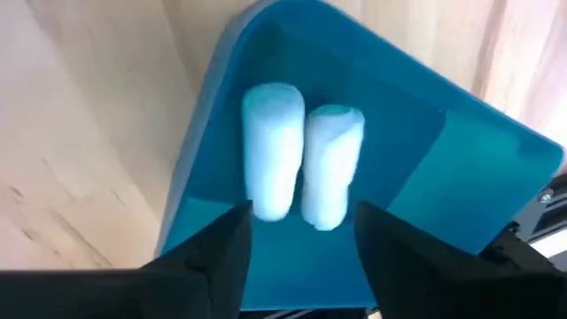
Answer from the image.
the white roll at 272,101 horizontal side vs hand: left
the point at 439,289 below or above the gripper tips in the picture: below
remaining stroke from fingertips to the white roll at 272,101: 2 centimetres
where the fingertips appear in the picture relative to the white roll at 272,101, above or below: below
